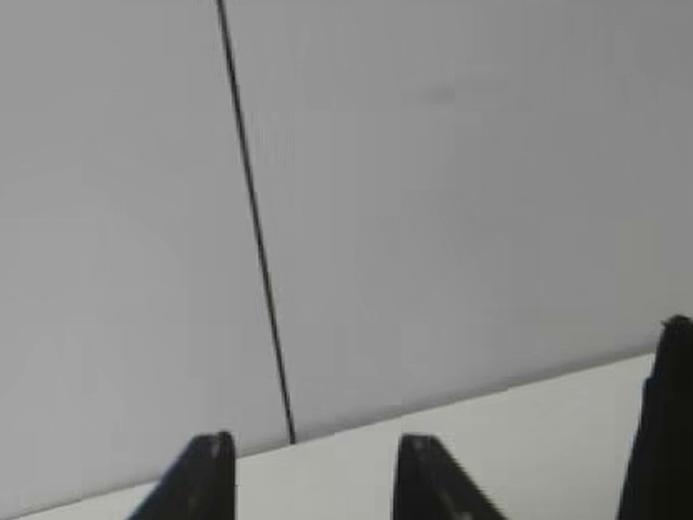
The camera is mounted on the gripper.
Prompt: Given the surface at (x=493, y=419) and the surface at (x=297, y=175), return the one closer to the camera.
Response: the surface at (x=297, y=175)

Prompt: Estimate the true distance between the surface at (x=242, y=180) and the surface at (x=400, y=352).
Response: 173 millimetres

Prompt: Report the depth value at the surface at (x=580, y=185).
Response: 579 millimetres

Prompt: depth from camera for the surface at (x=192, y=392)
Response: 564 millimetres

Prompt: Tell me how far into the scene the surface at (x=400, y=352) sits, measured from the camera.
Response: 592 millimetres

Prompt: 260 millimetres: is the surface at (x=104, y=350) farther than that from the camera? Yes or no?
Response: yes

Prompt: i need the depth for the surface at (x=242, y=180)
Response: 522 millimetres

